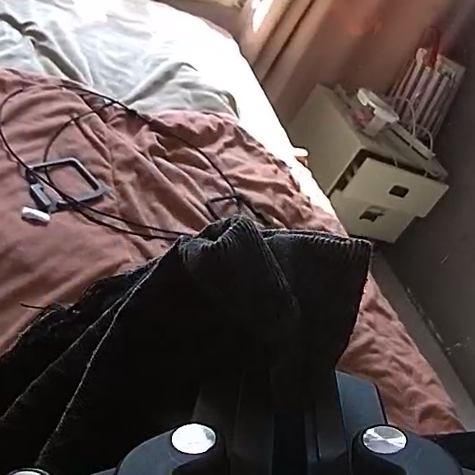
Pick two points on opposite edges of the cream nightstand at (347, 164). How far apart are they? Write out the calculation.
Physical size ≈ 53.5 cm
Edges: (290, 124), (420, 216)
Apparent size = √((420 − 290)² + (216 − 124)²) = 159 px
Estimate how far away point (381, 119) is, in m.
1.58
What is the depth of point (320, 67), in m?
1.75
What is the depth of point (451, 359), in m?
1.62
